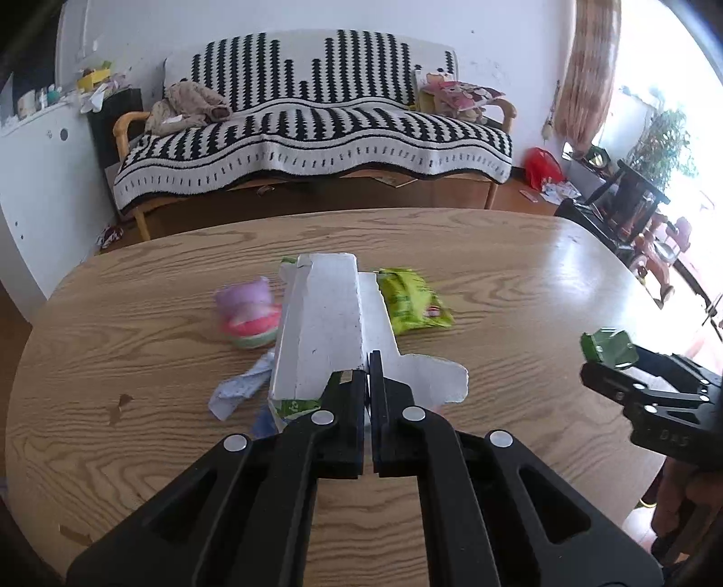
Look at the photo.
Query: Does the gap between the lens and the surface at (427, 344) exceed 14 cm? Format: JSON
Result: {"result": true}
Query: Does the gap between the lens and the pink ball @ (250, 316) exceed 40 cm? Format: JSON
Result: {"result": false}
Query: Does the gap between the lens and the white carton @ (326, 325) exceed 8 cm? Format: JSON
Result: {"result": true}
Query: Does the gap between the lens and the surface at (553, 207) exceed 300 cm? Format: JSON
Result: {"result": false}
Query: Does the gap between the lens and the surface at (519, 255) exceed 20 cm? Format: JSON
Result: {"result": true}
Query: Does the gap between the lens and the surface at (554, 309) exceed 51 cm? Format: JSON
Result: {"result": false}
